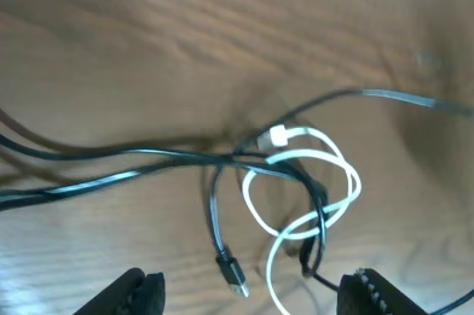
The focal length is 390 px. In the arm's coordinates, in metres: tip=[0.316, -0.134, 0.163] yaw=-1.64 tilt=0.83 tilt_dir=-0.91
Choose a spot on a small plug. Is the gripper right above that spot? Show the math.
Small plug: at (232, 273)
Where the gripper would land: (64, 222)
Offset right in the image ~ 0.116 m
Offset up in the image ~ -0.044 m
Image right, in the arm's axes = (cos(yaw), sin(yaw)) = (cos(-1.64), sin(-1.64)) = (-0.069, -0.998)
Image up, in the arm's axes = (-sin(yaw), cos(yaw)) = (0.998, -0.069)
Move = offset right * image right + offset up * image up = 0.116 * (-0.069, -0.998) + (-0.044) * (0.998, -0.069) = (-0.052, -0.113) m
Goal = tip + move = (0.316, -0.134) + (-0.052, -0.113) = (0.264, -0.247) m
Distance to move = sqrt((-0.052)**2 + (-0.113)**2) = 0.124 m
Lined up (within 0.02 m)? 0.124 >= 0.02, so no
